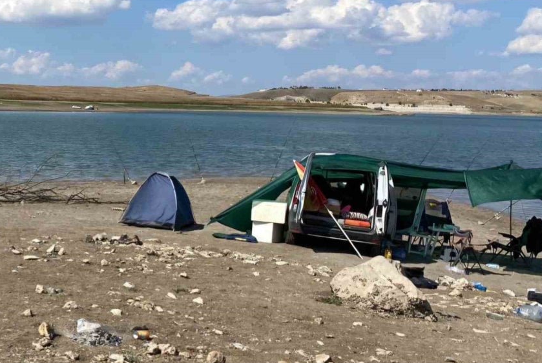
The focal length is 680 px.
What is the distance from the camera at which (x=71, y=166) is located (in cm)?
2951

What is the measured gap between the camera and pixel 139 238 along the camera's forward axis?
13.1m

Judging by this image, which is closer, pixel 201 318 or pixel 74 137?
pixel 201 318

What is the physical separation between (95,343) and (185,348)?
2.91 feet

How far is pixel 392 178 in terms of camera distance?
14.8 metres

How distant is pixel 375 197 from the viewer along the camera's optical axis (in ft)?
46.3

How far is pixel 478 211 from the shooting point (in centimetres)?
2150

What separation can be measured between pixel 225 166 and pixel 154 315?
24829 mm

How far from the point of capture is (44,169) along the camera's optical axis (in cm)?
2812

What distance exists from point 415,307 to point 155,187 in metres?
7.88

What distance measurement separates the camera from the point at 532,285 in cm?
1266

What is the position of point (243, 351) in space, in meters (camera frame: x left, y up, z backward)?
(0.28, -1.74, -6.88)

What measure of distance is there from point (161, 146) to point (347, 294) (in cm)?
3338

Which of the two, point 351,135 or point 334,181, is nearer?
point 334,181

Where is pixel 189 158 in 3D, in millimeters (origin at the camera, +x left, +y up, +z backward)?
(4203, 1166, -34856)

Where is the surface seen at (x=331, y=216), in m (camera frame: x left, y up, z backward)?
(-1.23, -0.73, -13.90)

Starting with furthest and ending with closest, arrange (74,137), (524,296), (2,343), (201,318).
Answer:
(74,137) > (524,296) > (201,318) > (2,343)

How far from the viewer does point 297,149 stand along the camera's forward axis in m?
44.7

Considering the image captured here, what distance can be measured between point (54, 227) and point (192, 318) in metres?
6.73

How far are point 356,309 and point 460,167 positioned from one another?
95.6ft

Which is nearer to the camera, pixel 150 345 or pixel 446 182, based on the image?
pixel 150 345

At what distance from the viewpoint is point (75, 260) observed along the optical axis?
9.88 meters

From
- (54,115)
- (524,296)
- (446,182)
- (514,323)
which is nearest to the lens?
(514,323)
